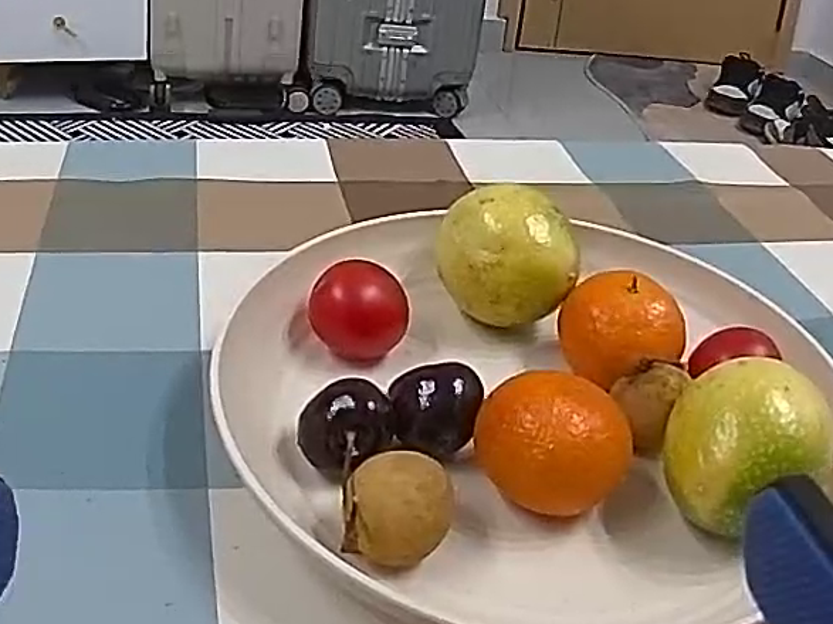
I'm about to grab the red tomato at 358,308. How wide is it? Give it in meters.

About 0.040 meters, judging by the image.

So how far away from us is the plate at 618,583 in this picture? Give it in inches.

It's about 10.4 inches away.

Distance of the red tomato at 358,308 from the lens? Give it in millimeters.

Maybe 345 millimeters.

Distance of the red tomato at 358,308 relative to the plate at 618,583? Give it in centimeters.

Roughly 14.7 centimeters.

